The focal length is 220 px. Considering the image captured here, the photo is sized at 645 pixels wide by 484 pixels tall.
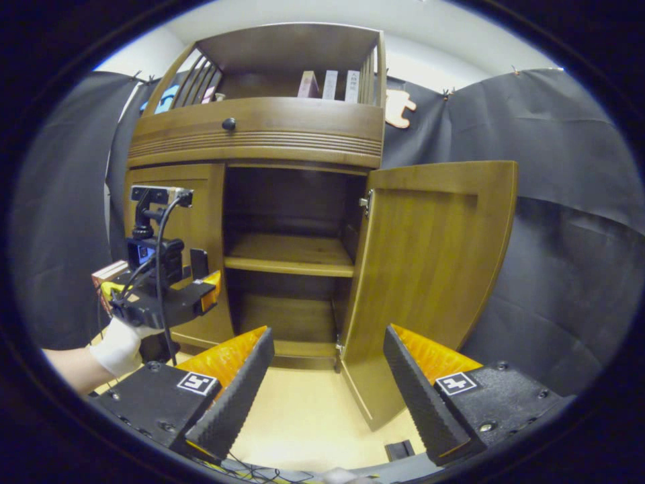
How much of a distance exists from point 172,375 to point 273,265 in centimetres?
36.4

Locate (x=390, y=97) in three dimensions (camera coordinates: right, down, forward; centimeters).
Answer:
(33.1, -82.2, 79.3)

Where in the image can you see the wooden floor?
(306, 417)

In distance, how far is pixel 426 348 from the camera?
10.2 centimetres

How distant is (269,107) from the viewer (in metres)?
0.32

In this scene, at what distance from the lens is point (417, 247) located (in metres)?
0.23

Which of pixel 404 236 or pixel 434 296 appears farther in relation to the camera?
pixel 404 236

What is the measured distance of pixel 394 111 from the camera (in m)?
0.81

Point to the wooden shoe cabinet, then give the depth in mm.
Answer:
[255, 130], 328 mm

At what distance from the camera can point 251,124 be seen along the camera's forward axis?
0.32 m

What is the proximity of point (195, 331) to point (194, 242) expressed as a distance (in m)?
0.29

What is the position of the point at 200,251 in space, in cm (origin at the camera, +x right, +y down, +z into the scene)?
(-22.8, 1.9, 35.3)

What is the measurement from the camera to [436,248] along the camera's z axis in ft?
0.65

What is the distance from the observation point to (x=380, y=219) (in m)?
0.33

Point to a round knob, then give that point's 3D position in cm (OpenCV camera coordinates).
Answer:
(229, 123), at (-17.0, -24.4, 30.5)

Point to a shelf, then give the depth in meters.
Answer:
(286, 255), 0.490 meters

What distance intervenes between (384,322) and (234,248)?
1.301 feet

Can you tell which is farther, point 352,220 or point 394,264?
point 352,220

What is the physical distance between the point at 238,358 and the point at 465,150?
116.1 centimetres

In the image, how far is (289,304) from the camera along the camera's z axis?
75.0cm
